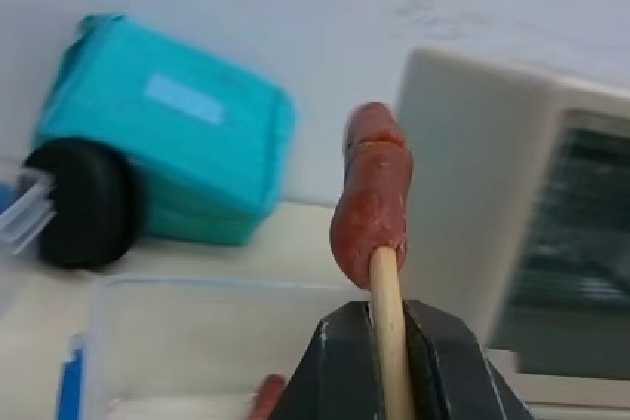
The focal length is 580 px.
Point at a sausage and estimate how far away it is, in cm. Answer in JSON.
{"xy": [369, 210], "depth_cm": 11.5}
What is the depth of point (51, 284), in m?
0.388
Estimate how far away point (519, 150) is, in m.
0.257
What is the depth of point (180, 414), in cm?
28.8
